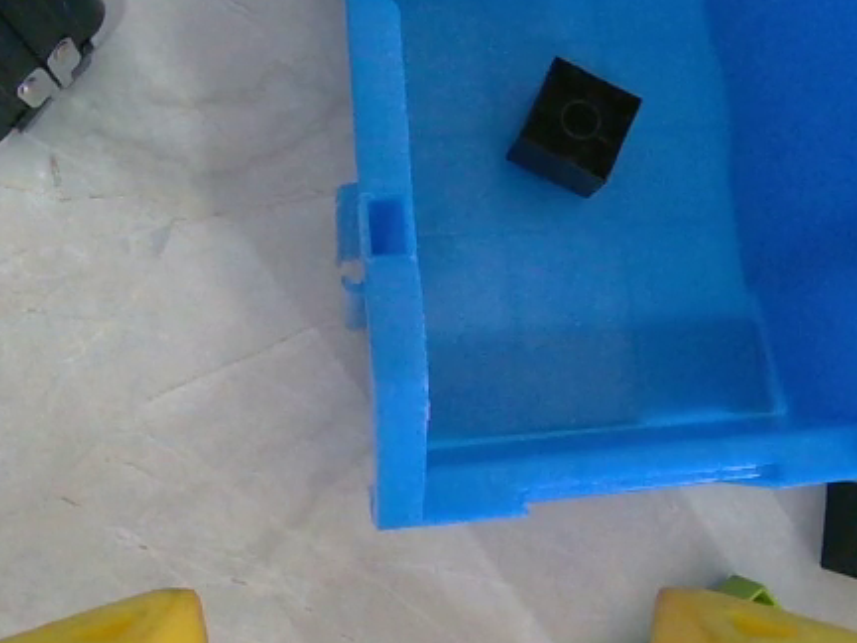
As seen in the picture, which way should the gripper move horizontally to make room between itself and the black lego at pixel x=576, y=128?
left
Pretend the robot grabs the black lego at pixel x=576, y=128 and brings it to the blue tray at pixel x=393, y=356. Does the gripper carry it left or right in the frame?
left
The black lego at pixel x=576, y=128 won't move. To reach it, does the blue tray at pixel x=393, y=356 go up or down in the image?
up
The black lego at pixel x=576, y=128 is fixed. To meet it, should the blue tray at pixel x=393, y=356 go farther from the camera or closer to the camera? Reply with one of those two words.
farther
